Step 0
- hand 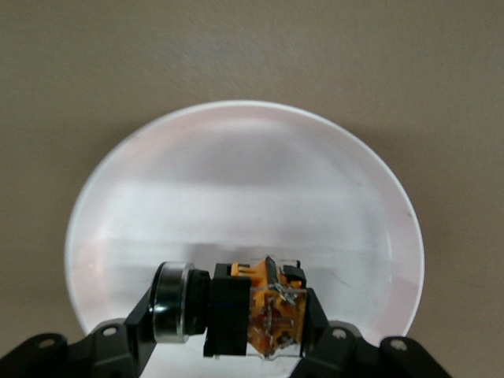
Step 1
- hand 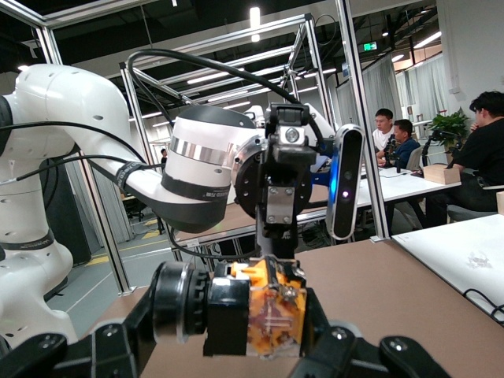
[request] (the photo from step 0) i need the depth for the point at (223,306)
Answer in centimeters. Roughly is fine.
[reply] 12
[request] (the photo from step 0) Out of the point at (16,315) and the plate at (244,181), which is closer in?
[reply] plate at (244,181)
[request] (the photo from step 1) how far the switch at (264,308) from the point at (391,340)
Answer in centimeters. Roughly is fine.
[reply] 5
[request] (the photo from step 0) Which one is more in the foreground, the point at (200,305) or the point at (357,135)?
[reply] point at (200,305)
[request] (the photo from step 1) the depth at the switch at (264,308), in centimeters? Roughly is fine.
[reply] 13
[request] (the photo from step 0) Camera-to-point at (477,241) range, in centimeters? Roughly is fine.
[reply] 17
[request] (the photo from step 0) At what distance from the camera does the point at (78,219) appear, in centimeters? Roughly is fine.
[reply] 15
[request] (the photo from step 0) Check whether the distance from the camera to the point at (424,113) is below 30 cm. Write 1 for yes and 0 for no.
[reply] 1
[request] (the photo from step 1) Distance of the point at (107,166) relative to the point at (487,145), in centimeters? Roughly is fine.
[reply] 252
